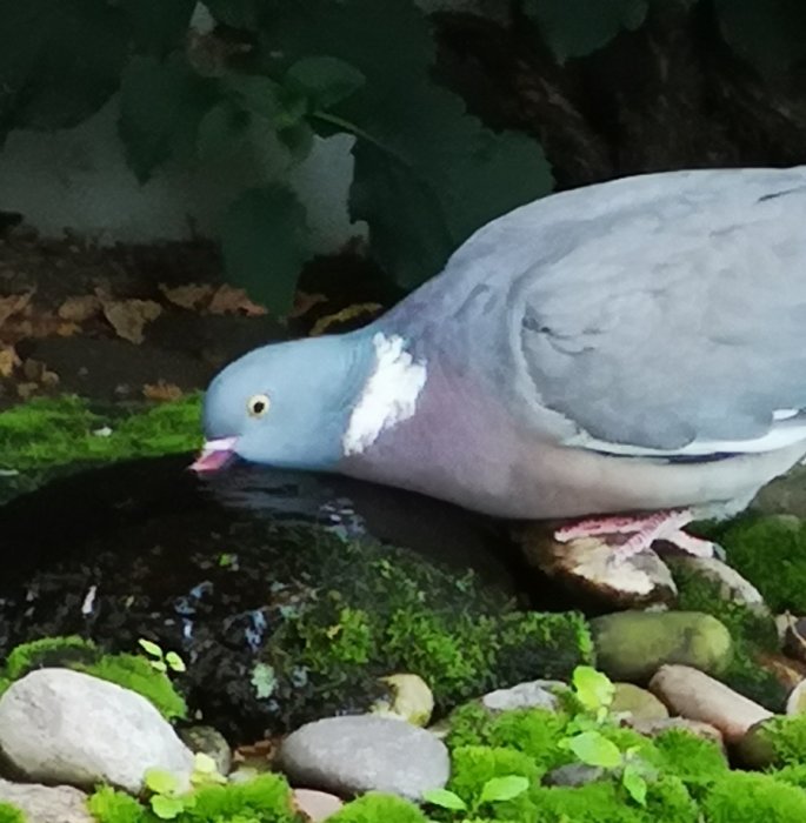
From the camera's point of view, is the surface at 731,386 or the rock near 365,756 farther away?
The surface at 731,386 is further away.

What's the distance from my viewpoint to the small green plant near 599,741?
It's about 103.2 centimeters away.

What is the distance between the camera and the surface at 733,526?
Its depth is about 132.3 centimeters.

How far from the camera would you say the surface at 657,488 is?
Its depth is about 119.9 centimeters.

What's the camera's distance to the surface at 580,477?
118.8 centimeters, roughly.

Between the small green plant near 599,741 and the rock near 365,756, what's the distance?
Looks like 10.2 centimeters.

